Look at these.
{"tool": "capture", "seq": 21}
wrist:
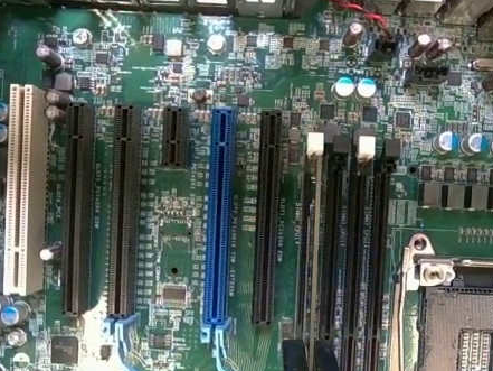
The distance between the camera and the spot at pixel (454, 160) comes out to nineteen centimetres.
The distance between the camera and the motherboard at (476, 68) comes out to nineteen centimetres.
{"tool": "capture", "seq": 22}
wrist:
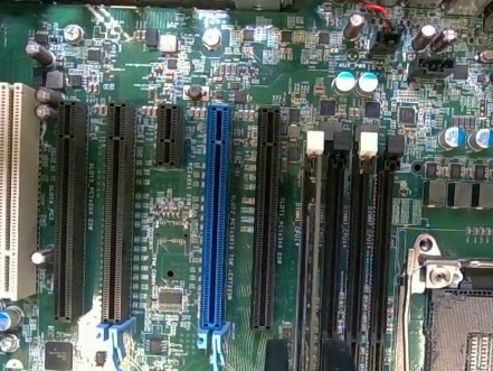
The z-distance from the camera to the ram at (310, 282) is eighteen centimetres.
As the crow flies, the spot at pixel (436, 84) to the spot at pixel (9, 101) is seventeen centimetres.
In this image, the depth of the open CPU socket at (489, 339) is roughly eighteen centimetres.
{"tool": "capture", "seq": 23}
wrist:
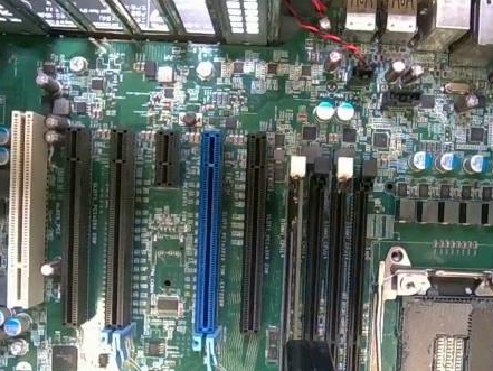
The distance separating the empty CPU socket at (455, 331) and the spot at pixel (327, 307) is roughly six centimetres.
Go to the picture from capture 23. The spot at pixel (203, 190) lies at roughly twenty centimetres from the camera.
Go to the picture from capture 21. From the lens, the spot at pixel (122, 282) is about nineteen centimetres away.
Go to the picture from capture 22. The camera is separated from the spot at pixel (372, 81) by eighteen centimetres.
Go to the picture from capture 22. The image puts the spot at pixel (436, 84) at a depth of eighteen centimetres.
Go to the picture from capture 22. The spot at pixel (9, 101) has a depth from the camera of eighteen centimetres.
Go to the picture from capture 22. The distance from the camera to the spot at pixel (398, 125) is eighteen centimetres.
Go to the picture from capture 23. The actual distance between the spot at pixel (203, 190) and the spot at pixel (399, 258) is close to ten centimetres.
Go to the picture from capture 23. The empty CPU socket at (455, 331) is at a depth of twenty centimetres.
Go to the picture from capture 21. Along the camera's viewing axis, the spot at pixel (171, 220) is twenty centimetres out.
